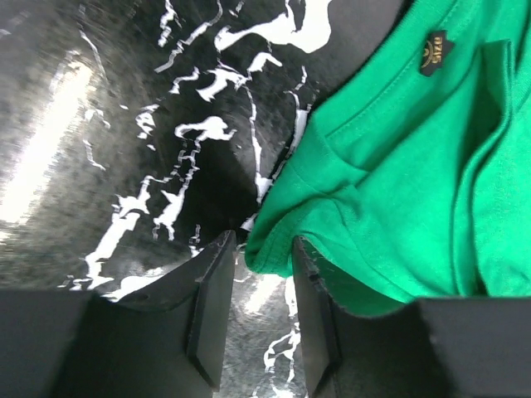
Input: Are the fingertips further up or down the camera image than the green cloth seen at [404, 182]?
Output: In the camera image, the fingertips appear further down.
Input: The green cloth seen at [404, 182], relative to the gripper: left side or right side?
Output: Right, no doubt.
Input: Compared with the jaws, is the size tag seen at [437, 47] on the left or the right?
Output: I'd say right.
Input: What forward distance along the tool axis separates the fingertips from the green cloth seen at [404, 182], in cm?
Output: 3.2 centimeters or so.
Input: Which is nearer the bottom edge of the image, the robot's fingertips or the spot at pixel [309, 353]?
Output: The spot at pixel [309, 353] is closer to the bottom edge than the robot's fingertips.
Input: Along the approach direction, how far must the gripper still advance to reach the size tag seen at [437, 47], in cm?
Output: That'd be 6.6 centimeters.
